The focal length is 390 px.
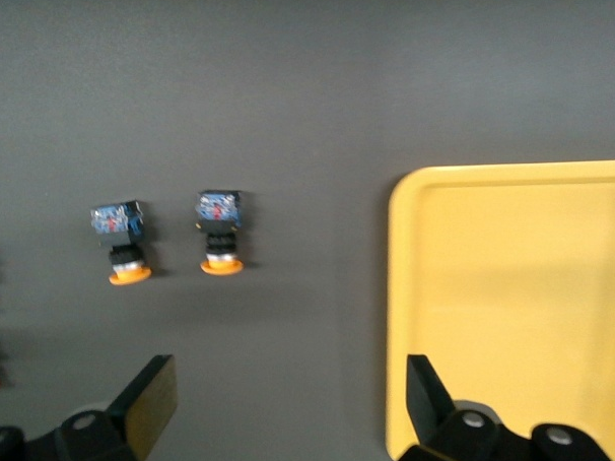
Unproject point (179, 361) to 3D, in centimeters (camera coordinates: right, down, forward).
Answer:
(-14.5, 14.9, 44.4)

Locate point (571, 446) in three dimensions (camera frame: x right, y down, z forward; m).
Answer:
(0.062, 0.050, 0.090)

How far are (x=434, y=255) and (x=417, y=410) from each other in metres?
0.27

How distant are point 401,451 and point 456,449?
387mm

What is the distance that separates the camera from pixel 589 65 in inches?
13.25

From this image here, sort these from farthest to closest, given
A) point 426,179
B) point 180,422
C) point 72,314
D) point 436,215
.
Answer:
point 180,422, point 72,314, point 436,215, point 426,179

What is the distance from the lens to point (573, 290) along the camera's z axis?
0.39m

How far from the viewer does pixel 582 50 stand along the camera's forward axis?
33.4 cm

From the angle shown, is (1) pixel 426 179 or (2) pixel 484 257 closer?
(1) pixel 426 179

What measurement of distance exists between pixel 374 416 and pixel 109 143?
40.7cm

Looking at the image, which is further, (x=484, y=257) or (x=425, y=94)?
(x=484, y=257)

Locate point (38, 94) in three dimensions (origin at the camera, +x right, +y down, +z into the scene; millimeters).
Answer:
(-259, -130, 374)

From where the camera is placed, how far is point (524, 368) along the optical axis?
0.42 metres

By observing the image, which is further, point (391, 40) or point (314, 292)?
point (314, 292)

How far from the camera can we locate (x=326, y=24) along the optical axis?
342 mm

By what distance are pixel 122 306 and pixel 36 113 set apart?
21.2cm

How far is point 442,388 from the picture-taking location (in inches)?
4.87

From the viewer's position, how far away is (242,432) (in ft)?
1.52

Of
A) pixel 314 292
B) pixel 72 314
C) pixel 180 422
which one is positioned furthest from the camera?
pixel 180 422

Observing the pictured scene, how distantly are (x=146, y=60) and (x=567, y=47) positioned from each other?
373mm

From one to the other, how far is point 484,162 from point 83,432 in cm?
36.3

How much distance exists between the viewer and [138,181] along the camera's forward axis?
1.285 feet

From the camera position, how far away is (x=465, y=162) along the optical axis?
1.195ft
